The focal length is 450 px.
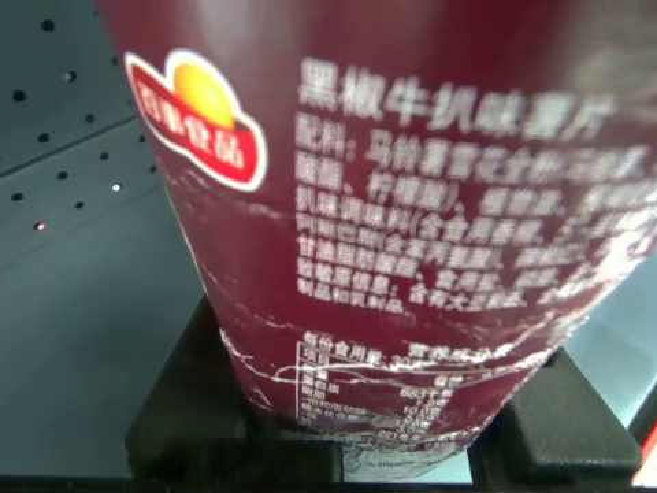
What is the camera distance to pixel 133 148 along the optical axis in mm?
254

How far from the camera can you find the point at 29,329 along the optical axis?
265mm

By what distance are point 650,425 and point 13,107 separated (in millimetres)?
342

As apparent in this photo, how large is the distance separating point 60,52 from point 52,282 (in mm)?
134

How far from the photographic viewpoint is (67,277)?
0.267 metres

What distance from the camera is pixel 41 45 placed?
19.2 centimetres

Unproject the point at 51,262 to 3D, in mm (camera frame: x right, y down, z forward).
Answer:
(-163, 9, 257)

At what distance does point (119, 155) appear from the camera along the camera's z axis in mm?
250

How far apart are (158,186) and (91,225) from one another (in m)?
0.046

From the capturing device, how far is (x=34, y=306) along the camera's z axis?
26.1 centimetres

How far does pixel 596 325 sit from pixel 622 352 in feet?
0.063

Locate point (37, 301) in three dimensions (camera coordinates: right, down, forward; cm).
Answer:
(-17.4, 3.3, 26.1)

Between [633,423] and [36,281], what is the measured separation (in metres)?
0.332

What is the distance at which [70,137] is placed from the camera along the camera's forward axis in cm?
22.5

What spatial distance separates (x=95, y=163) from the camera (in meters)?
0.242

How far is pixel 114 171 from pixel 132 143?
2.0 centimetres

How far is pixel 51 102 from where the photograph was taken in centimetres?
20.8

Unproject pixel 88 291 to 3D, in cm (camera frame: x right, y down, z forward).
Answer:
(-15.4, 2.8, 28.0)
